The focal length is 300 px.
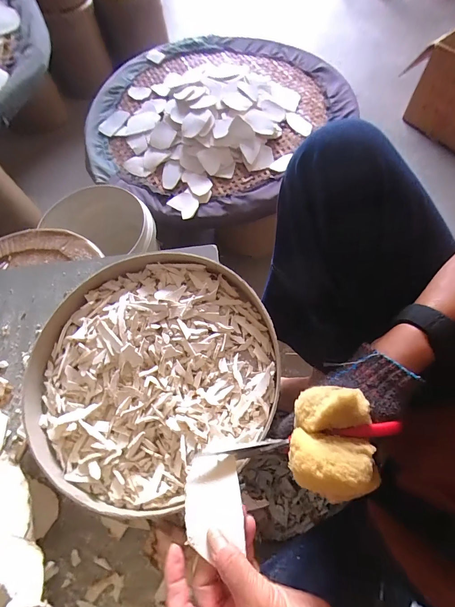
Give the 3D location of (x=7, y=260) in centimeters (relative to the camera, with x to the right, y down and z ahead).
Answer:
(-37.1, -7.3, 50.4)

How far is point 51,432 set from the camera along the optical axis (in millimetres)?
354

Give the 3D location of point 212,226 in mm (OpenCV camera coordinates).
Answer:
(-42, -218, 842)

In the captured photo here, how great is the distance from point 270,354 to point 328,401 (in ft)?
0.478

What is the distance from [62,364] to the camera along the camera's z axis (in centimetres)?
38.7

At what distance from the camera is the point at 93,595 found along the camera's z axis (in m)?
0.305

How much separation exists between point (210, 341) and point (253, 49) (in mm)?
1029

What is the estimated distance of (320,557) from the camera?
15.92 inches

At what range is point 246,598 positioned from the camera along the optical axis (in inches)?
7.93

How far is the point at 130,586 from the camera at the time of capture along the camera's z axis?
0.306 m

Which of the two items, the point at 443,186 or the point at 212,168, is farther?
the point at 443,186

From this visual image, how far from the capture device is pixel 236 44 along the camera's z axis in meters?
0.964

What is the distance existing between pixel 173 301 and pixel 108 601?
322 millimetres

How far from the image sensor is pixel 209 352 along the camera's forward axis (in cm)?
37.9

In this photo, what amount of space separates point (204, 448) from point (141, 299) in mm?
199

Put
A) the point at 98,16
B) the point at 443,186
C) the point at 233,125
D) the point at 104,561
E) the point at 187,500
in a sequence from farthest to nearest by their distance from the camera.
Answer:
1. the point at 98,16
2. the point at 443,186
3. the point at 233,125
4. the point at 104,561
5. the point at 187,500

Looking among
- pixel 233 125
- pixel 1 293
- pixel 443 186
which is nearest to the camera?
pixel 1 293

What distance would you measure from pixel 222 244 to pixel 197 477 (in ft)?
2.406

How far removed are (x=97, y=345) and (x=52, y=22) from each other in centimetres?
145.6

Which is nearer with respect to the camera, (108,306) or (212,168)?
(108,306)

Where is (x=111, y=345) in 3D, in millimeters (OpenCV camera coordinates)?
(-143, 52, 369)

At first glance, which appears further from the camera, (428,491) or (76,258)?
(76,258)

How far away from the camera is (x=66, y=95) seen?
1.369m
